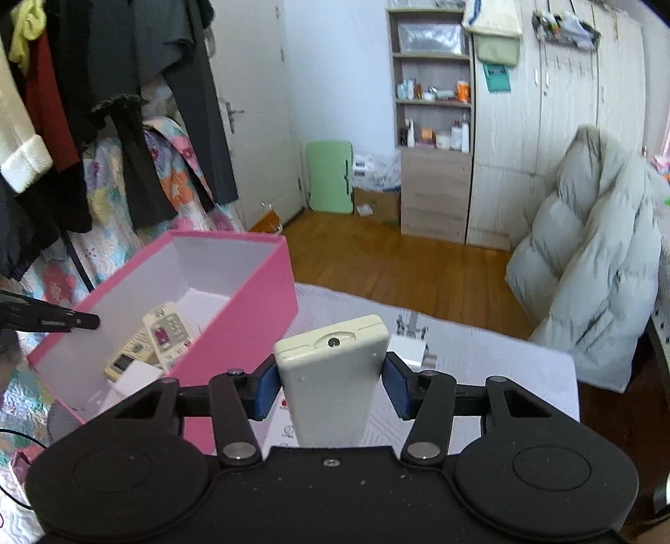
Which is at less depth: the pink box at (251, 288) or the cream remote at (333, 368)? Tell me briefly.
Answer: The cream remote is nearer the lens.
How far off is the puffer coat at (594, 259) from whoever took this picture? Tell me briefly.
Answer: The puffer coat at (594, 259) sits about 20.2 inches away.
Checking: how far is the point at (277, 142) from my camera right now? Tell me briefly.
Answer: Around 82.6 inches.
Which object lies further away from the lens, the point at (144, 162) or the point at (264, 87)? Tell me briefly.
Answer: The point at (264, 87), I'd say.
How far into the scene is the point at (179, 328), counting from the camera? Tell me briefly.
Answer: The camera is 13.4 inches from the point at (179, 328).
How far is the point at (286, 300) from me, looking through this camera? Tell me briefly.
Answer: About 14.8 inches from the camera.
